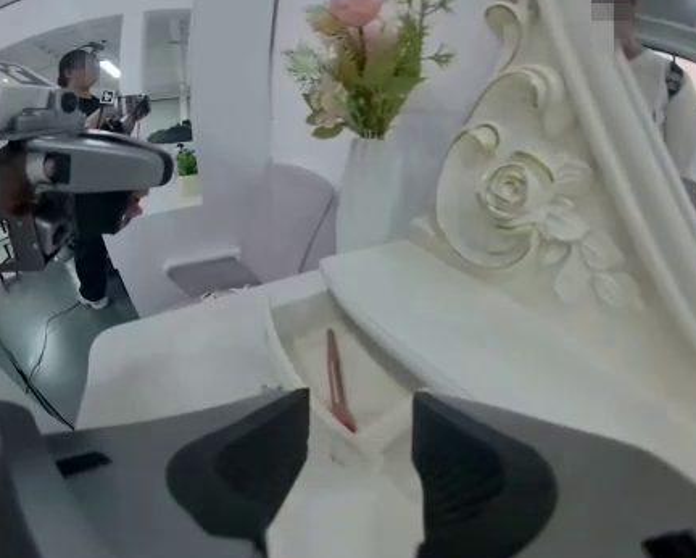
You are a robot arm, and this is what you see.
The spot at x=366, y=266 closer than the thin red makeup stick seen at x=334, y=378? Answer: No.
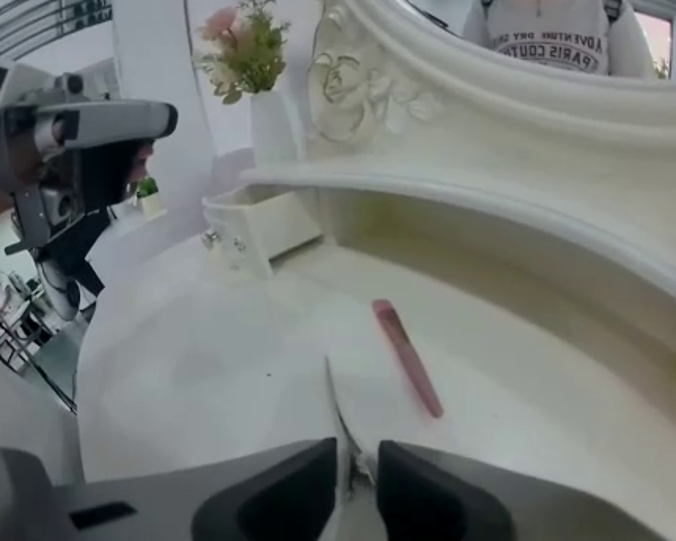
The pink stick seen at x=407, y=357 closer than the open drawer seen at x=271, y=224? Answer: Yes.
